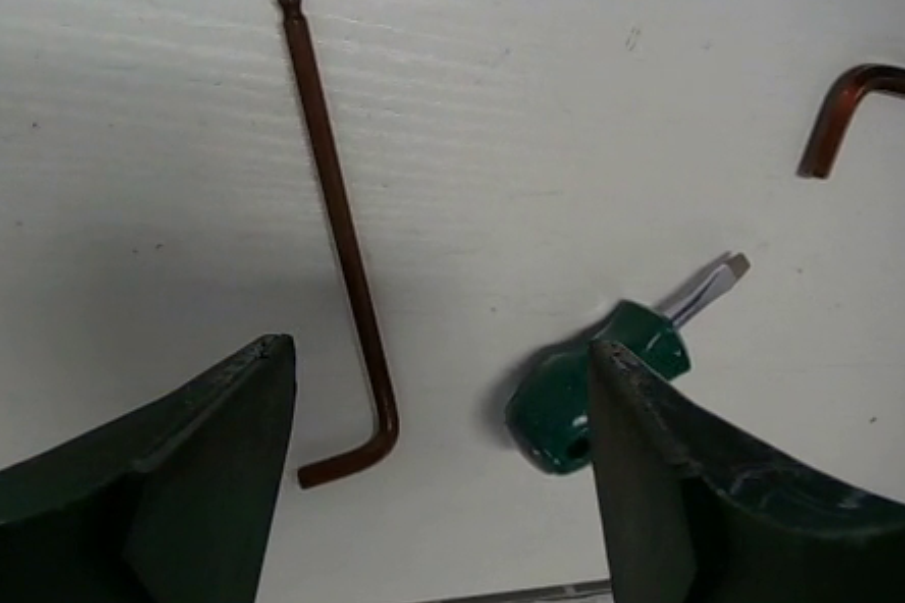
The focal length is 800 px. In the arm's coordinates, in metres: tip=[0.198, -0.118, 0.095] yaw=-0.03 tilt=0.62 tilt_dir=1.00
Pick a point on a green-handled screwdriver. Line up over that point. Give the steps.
Green-handled screwdriver: pixel (547, 412)
Going straight down, the gripper lands at: (343, 225)
Offset right in the image ≈ 0.053 m
Offset up in the image ≈ -0.057 m
Image right, in the arm's axes = (cos(yaw), sin(yaw)) = (cos(-0.03), sin(-0.03)) = (1.000, -0.030)
Image up, in the arm's axes = (-sin(yaw), cos(yaw)) = (0.030, 1.000)
Move = offset right · image right + offset up · image up = 0.053 · (1.000, -0.030) + (-0.057) · (0.030, 1.000) = (0.051, -0.059) m
Target = tip + move = (0.198, -0.118) + (0.051, -0.059) = (0.249, -0.177) m
Length of the move = √(0.051² + (-0.059)²) = 0.078 m
Lined up before the move (within 0.02 m)? 0.078 ≥ 0.02, so no
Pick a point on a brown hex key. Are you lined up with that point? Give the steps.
Brown hex key: pixel (374, 451)
Going straight down, the gripper lands at: (343, 225)
Offset right in the image ≈ 0.005 m
Offset up in the image ≈ -0.076 m
Image right, in the arm's axes = (cos(yaw), sin(yaw)) = (cos(-0.03), sin(-0.03)) = (1.000, -0.030)
Image up, in the arm's axes = (-sin(yaw), cos(yaw)) = (0.030, 1.000)
Move = offset right · image right + offset up · image up = 0.005 · (1.000, -0.030) + (-0.076) · (0.030, 1.000) = (0.003, -0.076) m
Target = tip + move = (0.198, -0.118) + (0.003, -0.076) = (0.201, -0.194) m
Length of the move = √(0.003² + (-0.076)²) = 0.076 m
Lined up (within 0.02 m)? 0.076 ≥ 0.02, so no
